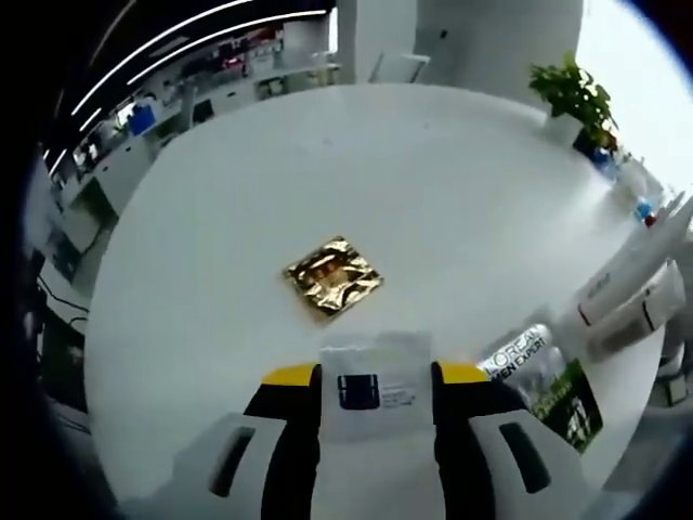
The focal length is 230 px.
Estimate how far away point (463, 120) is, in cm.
45.5
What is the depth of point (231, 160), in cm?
32.0
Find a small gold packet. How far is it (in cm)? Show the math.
Position in the image: (332, 276)
Edge pixels: (305, 298), (359, 255)
Size in the image = sqrt((359 - 305)^2 + (298 - 255)^2) = 69 px
Physical size ≈ 6.0 cm
Distance = focal length * physical size / size in the image = 230 * 6.0 / 69 = 20.0 cm
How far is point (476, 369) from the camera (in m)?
0.09
